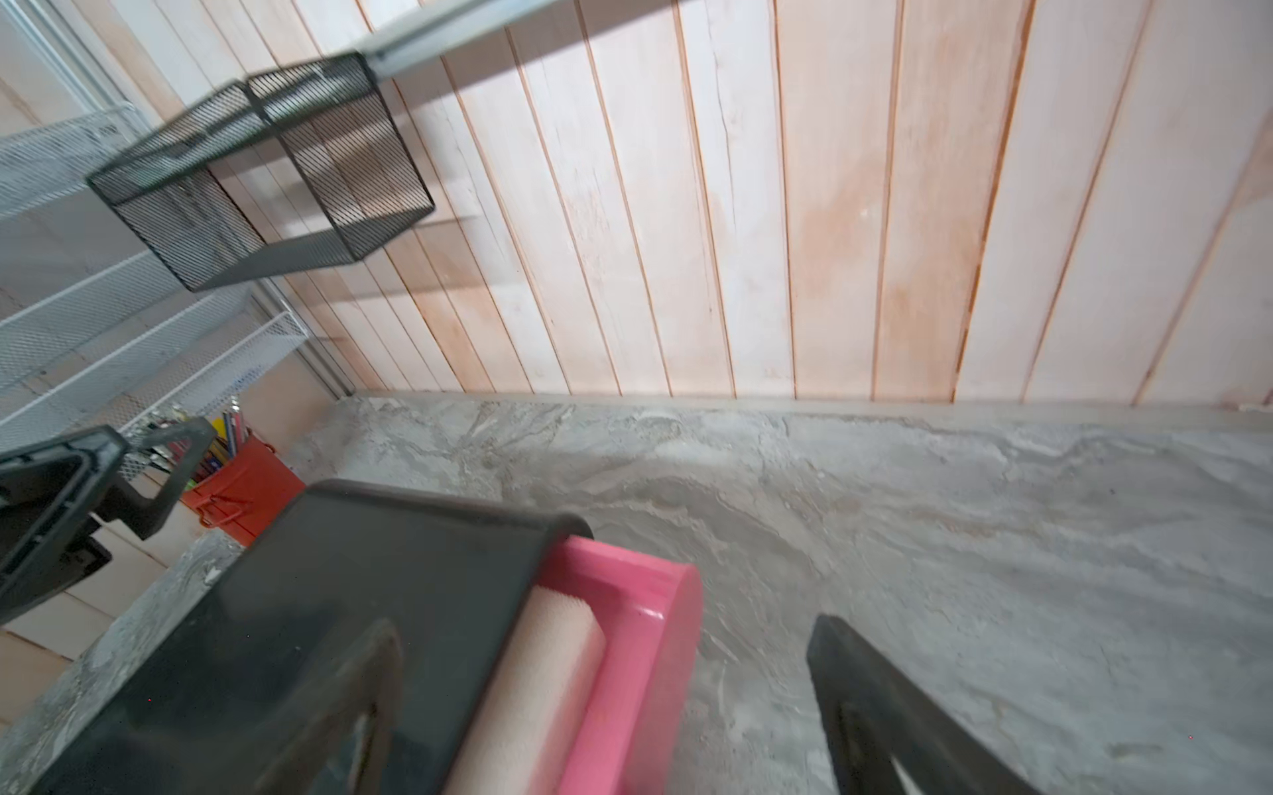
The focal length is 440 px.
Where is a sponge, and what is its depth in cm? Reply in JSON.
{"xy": [514, 752], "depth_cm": 16.2}
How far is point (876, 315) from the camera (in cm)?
40.5
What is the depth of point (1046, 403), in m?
0.382
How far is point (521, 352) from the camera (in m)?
0.631
